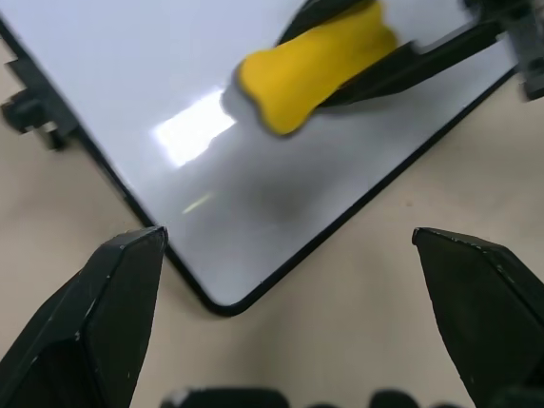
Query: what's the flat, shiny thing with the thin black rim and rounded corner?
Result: a whiteboard
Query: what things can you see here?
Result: a whiteboard, a yellow eraser-like thing, black gripper parts
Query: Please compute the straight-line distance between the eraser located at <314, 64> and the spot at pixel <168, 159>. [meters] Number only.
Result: 0.073
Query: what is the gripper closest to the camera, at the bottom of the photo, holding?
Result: nothing, its jaws are open and empty.
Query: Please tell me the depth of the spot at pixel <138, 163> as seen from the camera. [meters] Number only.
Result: 0.153
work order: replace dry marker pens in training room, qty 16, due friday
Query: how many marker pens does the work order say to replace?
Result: 16 pens
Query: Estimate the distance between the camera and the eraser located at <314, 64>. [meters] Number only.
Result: 0.159
